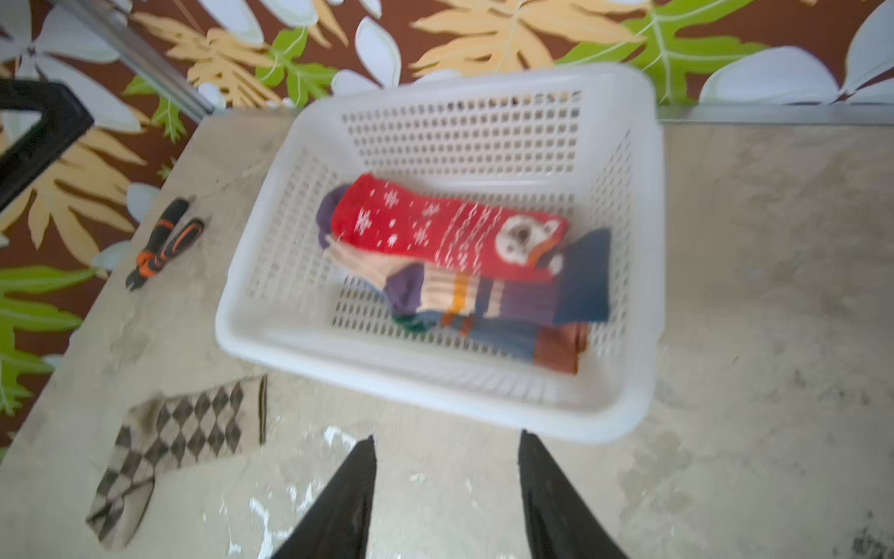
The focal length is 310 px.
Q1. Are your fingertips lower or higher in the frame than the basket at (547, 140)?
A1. Lower

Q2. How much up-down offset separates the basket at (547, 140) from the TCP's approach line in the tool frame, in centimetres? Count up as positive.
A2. 6.2

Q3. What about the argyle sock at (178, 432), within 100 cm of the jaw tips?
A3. Yes

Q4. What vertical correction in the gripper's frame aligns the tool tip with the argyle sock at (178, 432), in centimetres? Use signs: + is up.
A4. -23.8

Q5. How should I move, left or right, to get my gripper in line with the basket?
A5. right

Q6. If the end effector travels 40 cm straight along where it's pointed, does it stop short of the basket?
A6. No

